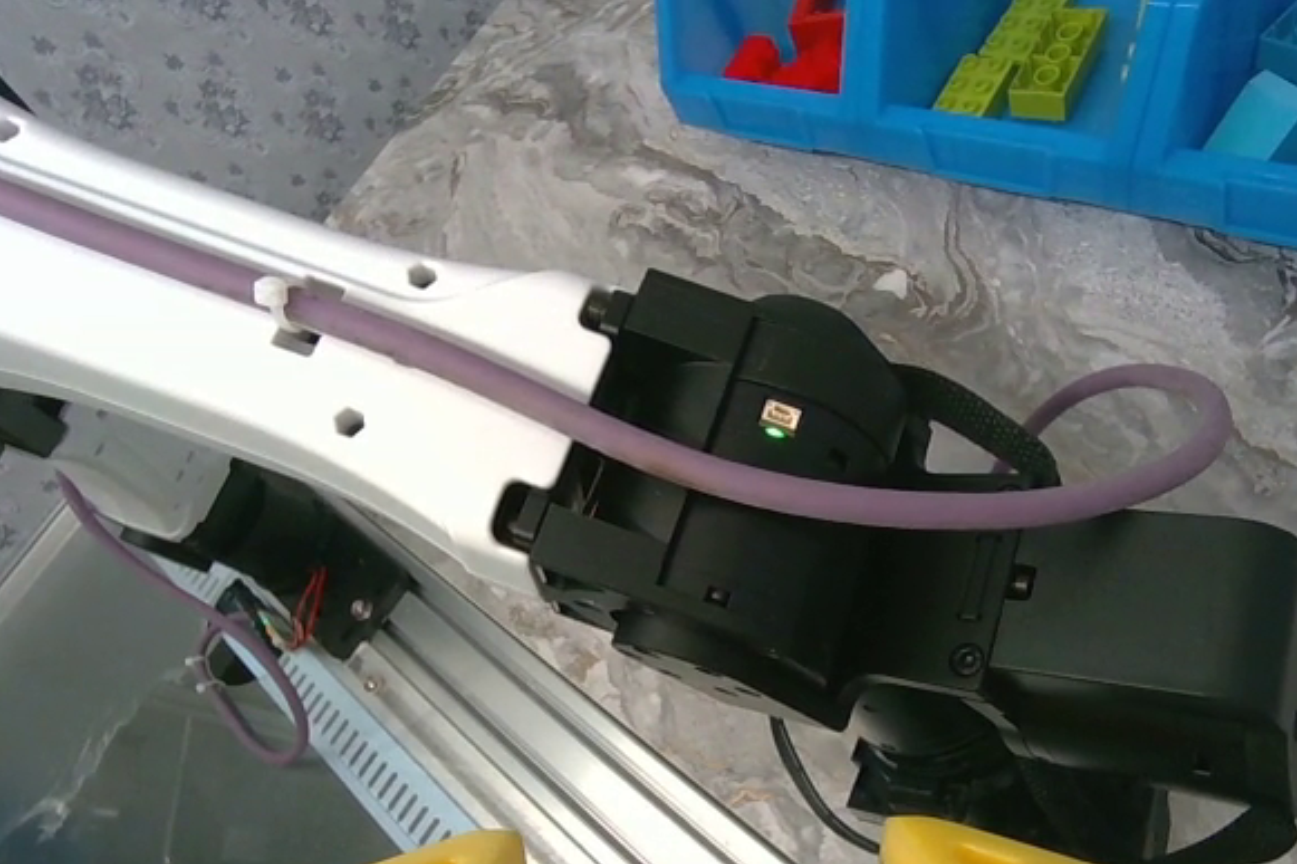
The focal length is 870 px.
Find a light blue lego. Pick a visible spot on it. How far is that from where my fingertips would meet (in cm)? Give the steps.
Where the fingertips would meet: at (702, 862), depth ≈ 9.3 cm
Light blue lego: at (1266, 123), depth ≈ 39.7 cm
Ahead = object depth - fingertip depth = 39.7 - 9.3 = 30.4 cm
Right of the fingertips ≈ 26.3 cm
Down from the fingertips ≈ -22.3 cm
Straight-line distance = √(ahead² + right² + down²) = √(30.4² + 26.3² + (-22.3)²) = 46.0 cm
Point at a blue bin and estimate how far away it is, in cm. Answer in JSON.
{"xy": [1177, 61], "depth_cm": 37.1}
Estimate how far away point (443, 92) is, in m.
0.78
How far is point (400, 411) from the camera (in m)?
0.17
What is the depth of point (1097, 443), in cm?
41.8
